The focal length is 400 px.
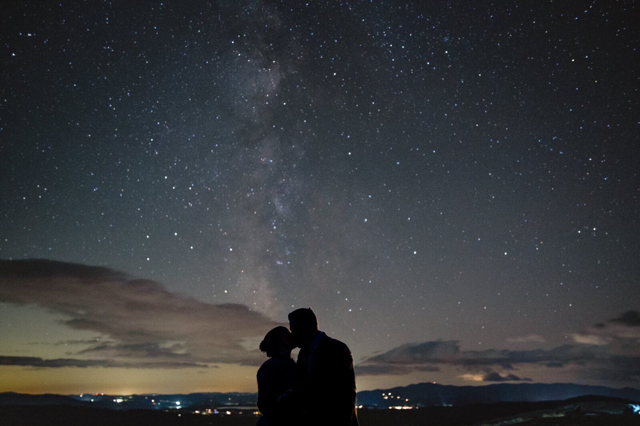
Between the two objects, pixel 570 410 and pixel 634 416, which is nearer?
pixel 634 416

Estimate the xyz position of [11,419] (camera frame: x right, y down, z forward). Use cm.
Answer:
(-4767, 3199, 6159)

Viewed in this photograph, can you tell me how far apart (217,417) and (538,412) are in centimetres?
5080

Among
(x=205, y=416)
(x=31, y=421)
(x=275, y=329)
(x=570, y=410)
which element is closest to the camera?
(x=275, y=329)

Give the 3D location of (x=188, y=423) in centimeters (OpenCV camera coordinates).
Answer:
(-2013, 3217, 6100)

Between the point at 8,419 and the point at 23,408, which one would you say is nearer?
the point at 8,419

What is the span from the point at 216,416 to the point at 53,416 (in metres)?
27.0

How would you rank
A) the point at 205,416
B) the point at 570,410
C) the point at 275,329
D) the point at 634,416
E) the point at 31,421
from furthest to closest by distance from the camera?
the point at 205,416 > the point at 31,421 > the point at 570,410 > the point at 634,416 > the point at 275,329

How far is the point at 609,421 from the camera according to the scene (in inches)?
1425

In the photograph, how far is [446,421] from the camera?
61.3 metres

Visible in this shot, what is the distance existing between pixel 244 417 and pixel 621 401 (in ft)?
206

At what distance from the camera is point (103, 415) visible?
71625 mm

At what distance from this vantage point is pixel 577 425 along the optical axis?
36.2 meters

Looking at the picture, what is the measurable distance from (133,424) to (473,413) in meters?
55.6

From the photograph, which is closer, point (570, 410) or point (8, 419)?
point (570, 410)

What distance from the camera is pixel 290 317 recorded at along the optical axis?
10.1 ft

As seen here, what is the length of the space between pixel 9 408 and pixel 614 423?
312 feet

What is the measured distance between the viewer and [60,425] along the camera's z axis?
59000 mm

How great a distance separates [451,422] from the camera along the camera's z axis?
60688 millimetres

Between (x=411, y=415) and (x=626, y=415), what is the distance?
40.0 m

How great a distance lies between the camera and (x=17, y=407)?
75062mm

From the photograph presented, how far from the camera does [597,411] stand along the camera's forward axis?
44969 millimetres

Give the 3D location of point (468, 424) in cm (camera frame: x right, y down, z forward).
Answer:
(2000, 2848, 5359)
